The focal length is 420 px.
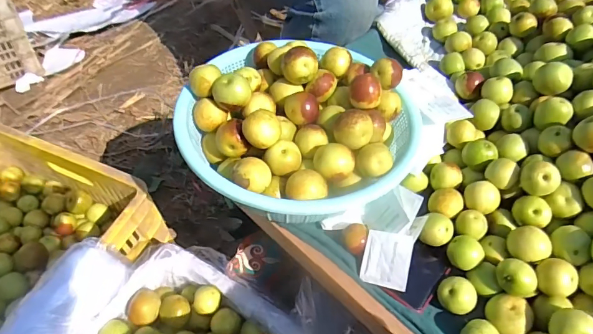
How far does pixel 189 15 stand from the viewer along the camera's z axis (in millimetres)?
1334

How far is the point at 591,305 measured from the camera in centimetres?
40.5

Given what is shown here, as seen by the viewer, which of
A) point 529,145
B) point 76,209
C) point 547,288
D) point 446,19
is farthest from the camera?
point 76,209

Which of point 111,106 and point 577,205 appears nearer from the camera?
point 577,205

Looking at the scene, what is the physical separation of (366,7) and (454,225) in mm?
360

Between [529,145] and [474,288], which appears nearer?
[474,288]

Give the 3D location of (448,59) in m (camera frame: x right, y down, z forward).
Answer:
(0.224, -0.159, 0.620)

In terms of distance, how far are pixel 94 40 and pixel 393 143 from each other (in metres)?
1.257

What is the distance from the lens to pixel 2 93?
1.191m

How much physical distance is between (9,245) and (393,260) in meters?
0.632

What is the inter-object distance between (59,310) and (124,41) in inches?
40.18

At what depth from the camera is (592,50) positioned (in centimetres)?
55.0

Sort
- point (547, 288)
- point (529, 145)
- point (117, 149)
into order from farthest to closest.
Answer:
point (117, 149), point (529, 145), point (547, 288)

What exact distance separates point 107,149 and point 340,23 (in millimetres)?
681

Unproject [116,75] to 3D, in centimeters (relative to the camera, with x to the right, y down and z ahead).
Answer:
(-50.8, -25.7, 118.0)

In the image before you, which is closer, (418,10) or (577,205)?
(577,205)

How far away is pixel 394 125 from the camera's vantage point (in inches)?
19.63

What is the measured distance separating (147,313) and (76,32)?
119.6 centimetres

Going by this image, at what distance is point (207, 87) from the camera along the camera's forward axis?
0.460m

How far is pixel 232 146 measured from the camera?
440 millimetres

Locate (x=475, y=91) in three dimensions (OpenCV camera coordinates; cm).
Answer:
(23.8, -10.0, 55.6)

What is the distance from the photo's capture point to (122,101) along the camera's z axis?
1100 mm

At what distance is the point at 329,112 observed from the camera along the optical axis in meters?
0.460
